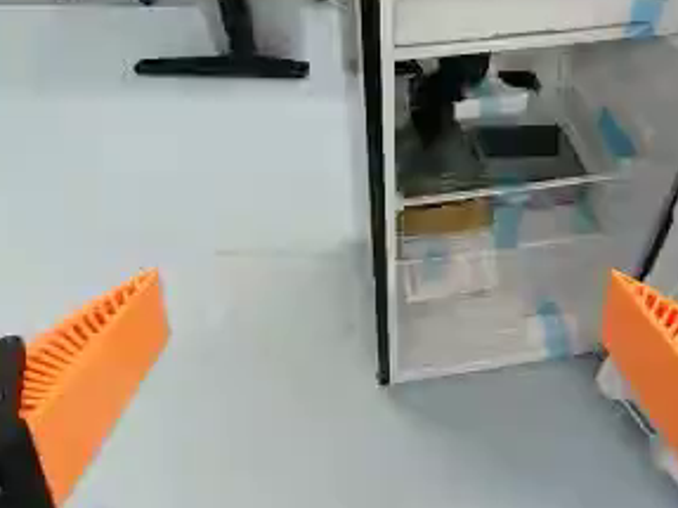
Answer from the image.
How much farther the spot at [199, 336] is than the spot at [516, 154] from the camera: 22.3 centimeters.
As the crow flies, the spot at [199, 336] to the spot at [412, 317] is 39.5 centimeters.
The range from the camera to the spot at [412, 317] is 99.0 centimeters.
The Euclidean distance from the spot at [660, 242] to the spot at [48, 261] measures 117.0 centimeters.
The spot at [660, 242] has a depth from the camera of 77.9 centimeters.
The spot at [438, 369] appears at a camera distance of 97.5 centimeters.
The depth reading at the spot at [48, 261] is 125.8 centimeters.
